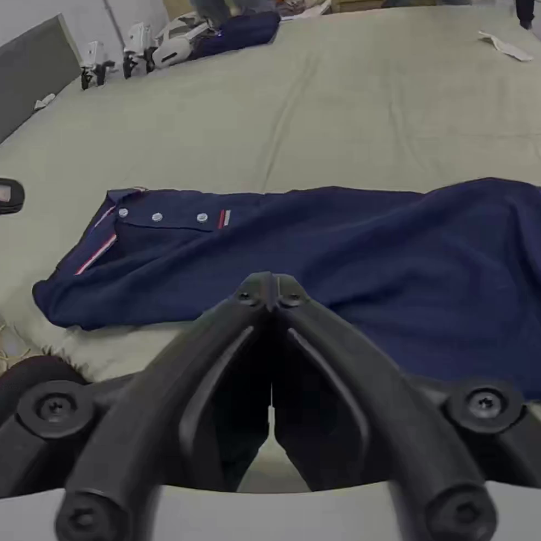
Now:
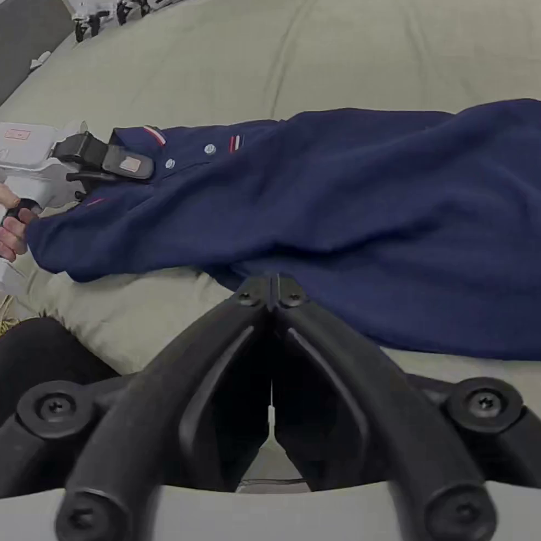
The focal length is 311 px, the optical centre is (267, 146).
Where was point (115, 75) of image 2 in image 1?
[120, 131]
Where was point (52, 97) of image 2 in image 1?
[56, 143]
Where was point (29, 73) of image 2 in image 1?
[33, 113]
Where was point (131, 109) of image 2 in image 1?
[129, 169]
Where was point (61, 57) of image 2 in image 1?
[65, 103]
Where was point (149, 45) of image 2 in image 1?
[153, 104]
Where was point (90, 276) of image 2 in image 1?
[95, 325]
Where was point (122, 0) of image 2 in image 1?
[128, 55]
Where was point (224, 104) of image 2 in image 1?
[222, 172]
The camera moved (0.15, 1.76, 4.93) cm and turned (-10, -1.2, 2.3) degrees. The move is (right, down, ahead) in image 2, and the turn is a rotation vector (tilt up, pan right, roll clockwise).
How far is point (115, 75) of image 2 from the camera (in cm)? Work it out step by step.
Same point in image 1: (120, 131)
Lens distortion: too large to triangulate
Estimated depth ≈ 64.5 cm
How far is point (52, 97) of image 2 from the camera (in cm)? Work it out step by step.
Same point in image 1: (56, 143)
Lens distortion: too large to triangulate
Estimated depth ≈ 75.1 cm
